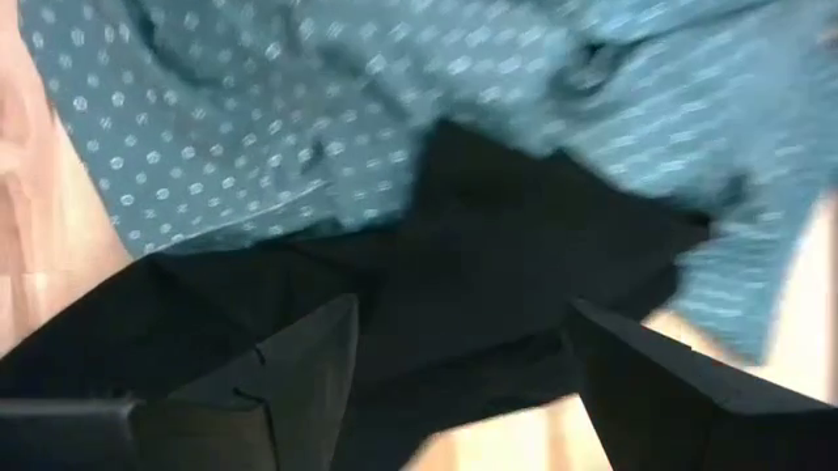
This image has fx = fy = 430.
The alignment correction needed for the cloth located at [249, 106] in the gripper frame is 5.9 cm to the left and 5.0 cm up.
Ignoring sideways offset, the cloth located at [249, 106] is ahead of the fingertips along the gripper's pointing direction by 2.9 cm.
